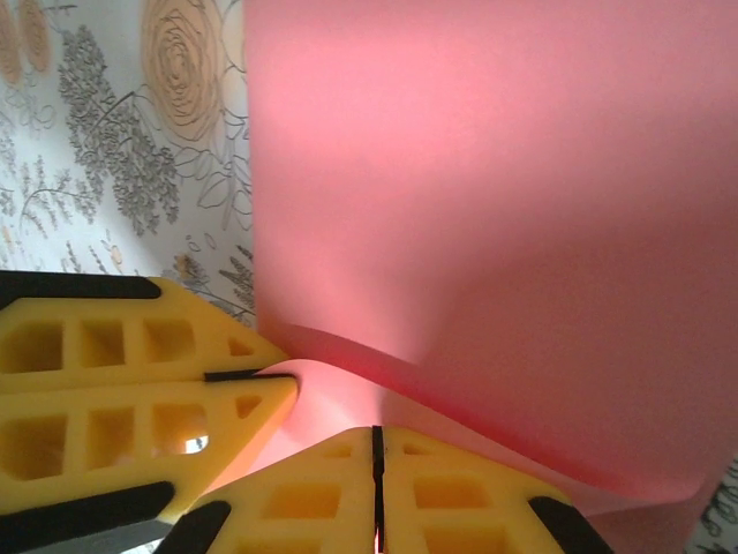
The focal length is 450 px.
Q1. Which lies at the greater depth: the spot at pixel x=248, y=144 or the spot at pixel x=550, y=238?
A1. spot at pixel x=248, y=144

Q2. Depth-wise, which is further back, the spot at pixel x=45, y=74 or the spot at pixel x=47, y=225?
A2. spot at pixel x=47, y=225

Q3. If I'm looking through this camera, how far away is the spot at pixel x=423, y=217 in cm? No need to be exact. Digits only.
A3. 8

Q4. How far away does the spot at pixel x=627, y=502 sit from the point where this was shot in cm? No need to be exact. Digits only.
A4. 7

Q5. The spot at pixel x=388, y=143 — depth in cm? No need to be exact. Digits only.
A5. 8

